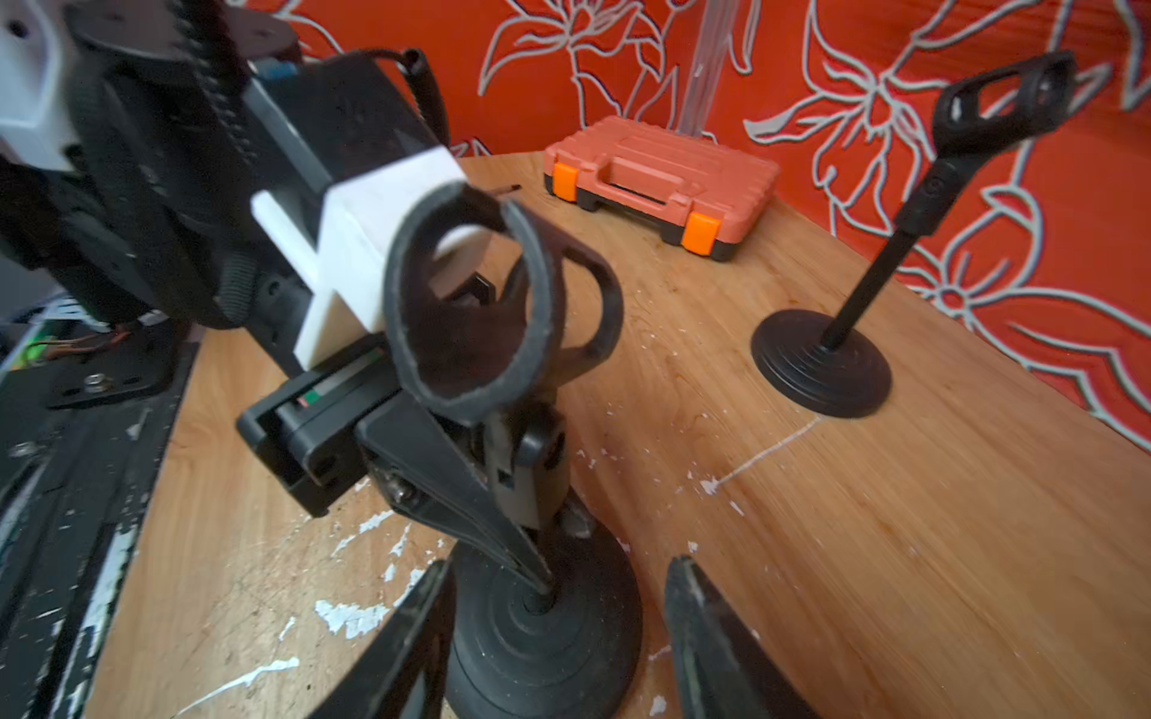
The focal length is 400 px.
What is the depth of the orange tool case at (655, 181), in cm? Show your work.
Real size ≈ 27.1 cm
Opposite edges: (549, 146), (758, 215)
Size in pixels = √((758 − 549)² + (215 − 146)²) = 220 px
Depth = focal length × real size / size in pixels = 400 × 27.1 / 220 = 49.3 cm
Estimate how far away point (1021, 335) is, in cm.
41.0
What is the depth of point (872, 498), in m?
0.283
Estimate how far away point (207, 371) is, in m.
0.319
